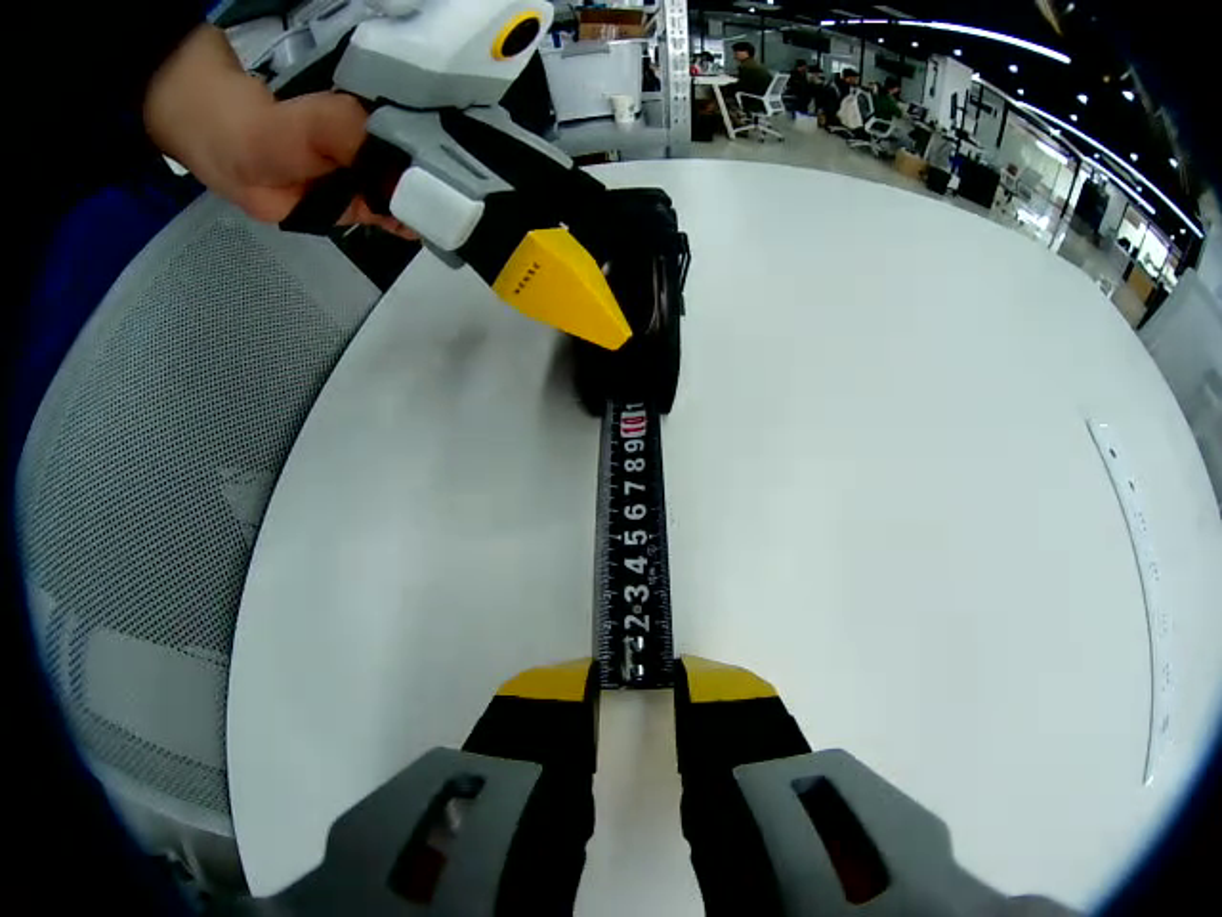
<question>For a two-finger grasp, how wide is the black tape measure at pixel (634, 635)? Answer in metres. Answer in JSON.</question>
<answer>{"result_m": 0.023}</answer>
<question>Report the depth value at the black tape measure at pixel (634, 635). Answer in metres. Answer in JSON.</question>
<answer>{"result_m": 0.114}</answer>
